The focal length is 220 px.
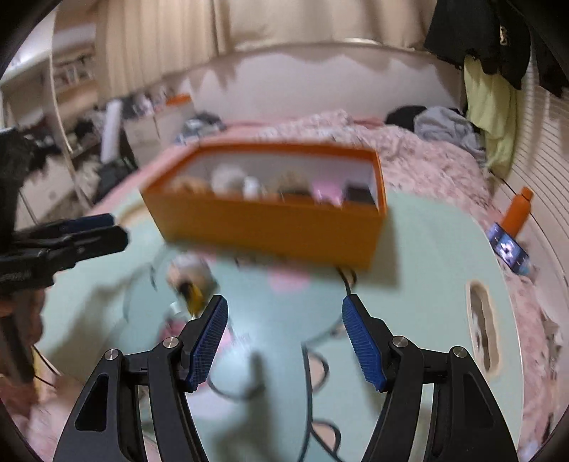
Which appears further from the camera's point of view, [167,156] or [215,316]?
[167,156]

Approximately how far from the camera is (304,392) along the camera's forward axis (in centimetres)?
12.0

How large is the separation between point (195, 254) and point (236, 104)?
1485 mm

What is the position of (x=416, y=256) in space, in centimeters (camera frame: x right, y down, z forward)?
(13.6, 1.5, 19.6)

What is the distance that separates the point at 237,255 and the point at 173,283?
0.071m

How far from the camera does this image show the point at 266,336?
15.2 cm

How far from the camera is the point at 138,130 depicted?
3.806 ft

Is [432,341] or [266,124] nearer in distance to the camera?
[432,341]

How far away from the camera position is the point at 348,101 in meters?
1.094

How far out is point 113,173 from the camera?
126.0 cm

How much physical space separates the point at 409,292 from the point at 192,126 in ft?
5.343

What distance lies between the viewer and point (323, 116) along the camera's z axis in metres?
1.023

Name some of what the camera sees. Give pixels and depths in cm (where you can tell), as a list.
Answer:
- black cable (309, 391)
- pale green table (426, 267): 18.3 cm
- small blurred plush charm (188, 277): 16.2 cm
- phone (508, 247)
- orange bottle (519, 210)
- orange box (263, 222): 17.8 cm

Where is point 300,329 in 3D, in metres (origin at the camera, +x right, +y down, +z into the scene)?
(0.012, 0.066, 0.154)

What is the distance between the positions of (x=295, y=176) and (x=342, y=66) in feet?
4.097

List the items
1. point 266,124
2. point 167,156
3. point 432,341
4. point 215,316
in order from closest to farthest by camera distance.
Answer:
point 215,316 < point 432,341 < point 167,156 < point 266,124

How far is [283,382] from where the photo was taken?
126 millimetres

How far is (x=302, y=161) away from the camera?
259 millimetres
